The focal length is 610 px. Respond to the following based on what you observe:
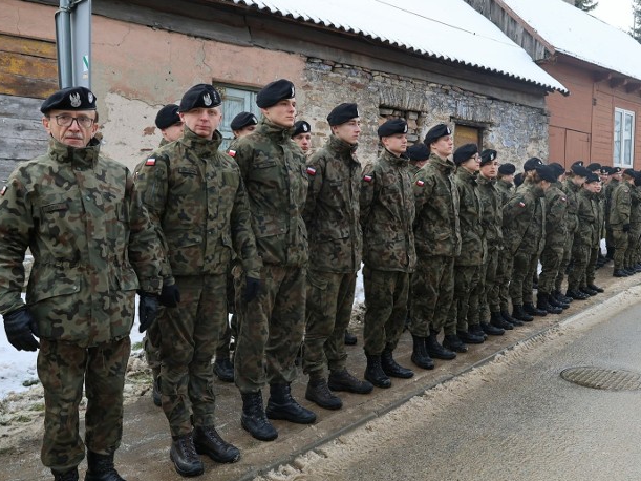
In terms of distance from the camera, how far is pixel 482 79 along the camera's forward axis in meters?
13.0

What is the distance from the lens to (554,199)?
25.7 feet

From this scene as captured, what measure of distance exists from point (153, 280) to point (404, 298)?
2.39 metres

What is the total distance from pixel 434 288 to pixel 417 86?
715cm

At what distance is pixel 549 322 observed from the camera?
709 centimetres

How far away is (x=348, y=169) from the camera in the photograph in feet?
14.5

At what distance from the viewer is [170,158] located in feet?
11.1

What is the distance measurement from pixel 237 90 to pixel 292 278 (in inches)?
226

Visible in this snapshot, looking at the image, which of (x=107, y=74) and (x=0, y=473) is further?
(x=107, y=74)

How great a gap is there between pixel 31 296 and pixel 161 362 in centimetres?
85

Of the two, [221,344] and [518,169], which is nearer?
[221,344]

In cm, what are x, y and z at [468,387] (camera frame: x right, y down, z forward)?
(119, 118, 485)

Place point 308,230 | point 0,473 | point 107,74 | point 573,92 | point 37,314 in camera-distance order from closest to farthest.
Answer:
point 37,314 < point 0,473 < point 308,230 < point 107,74 < point 573,92

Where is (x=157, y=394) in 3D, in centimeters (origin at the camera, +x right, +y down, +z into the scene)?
(-112, 106, 419)

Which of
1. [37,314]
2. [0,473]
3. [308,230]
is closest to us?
[37,314]

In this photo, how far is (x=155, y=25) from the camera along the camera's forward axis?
801 cm

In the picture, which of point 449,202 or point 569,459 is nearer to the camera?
point 569,459

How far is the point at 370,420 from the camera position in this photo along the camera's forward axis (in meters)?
4.08

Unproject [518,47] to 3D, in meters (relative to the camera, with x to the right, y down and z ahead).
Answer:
(5.30, -5.14, 16.16)

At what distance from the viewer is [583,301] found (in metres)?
8.46

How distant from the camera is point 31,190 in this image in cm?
276

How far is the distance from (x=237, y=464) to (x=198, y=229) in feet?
4.37

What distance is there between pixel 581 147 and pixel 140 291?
664 inches
